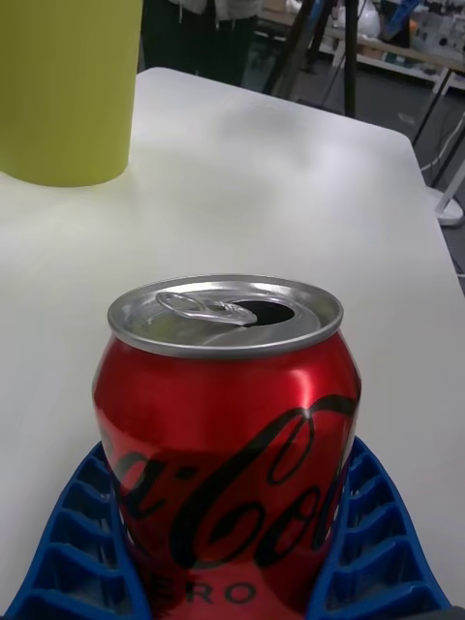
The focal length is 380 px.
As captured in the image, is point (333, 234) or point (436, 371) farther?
point (333, 234)

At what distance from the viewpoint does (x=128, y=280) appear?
13.59 inches

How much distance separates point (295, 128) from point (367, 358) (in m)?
0.58

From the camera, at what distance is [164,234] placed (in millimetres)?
406

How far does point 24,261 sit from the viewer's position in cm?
33.9

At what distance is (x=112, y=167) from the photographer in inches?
18.14

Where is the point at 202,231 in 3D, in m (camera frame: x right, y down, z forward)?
(-0.031, -0.091, 0.426)

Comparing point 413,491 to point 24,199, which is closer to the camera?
point 413,491

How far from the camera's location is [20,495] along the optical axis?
20.6 cm

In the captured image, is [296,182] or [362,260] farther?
[296,182]

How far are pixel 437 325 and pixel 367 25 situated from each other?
101.90 inches

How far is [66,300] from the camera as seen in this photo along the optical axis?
314mm

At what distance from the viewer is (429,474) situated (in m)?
0.26

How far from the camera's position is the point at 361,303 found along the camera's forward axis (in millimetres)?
383

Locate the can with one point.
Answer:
(226, 440)

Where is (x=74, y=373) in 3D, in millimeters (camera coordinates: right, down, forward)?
(-110, 43, 266)

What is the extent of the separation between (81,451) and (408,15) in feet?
9.63

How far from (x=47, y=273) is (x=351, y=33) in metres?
1.46
